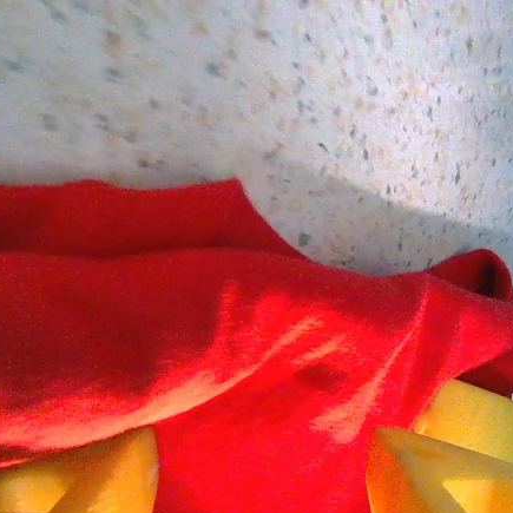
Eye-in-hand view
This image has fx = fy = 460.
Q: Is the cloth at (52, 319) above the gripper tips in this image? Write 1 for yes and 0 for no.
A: 1
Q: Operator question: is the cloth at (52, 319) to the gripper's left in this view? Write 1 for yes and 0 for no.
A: 1
